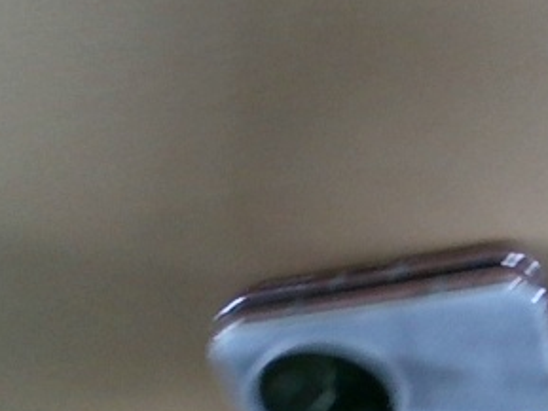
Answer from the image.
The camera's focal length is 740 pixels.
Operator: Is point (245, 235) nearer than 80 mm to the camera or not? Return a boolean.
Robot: false
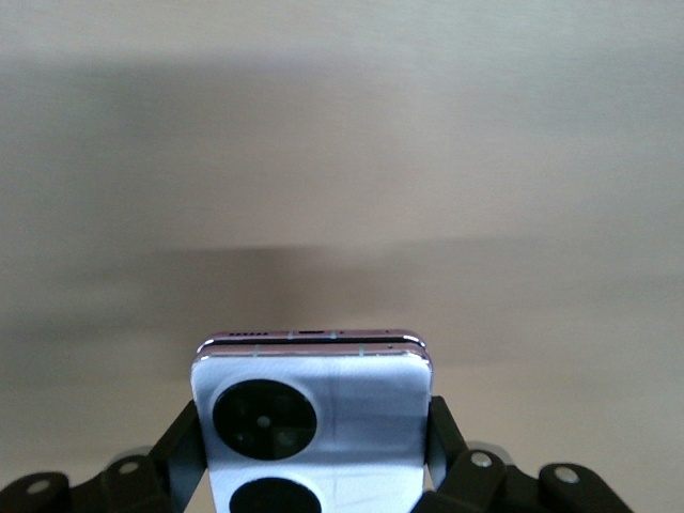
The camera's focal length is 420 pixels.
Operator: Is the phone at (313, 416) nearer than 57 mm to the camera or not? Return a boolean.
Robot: false
